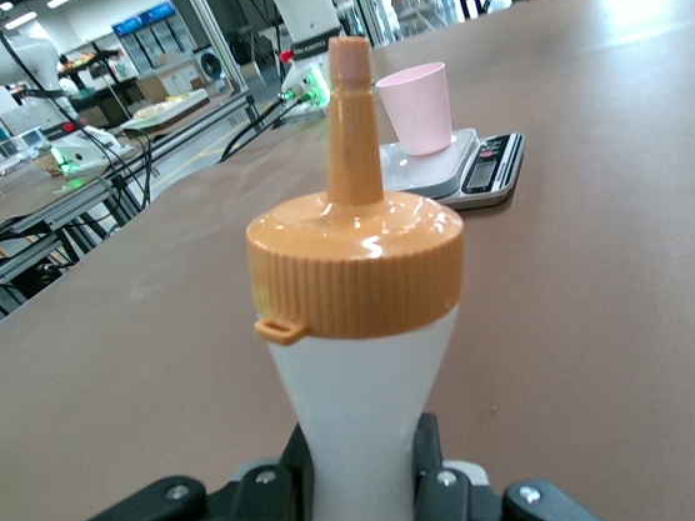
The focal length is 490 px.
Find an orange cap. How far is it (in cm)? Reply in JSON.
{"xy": [354, 260], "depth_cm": 9.5}
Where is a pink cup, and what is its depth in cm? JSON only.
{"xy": [415, 98], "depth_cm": 49.2}
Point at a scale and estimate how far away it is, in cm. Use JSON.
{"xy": [470, 175], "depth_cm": 49.8}
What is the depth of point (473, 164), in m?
0.517
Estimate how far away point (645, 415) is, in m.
0.243
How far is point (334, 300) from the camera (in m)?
0.097
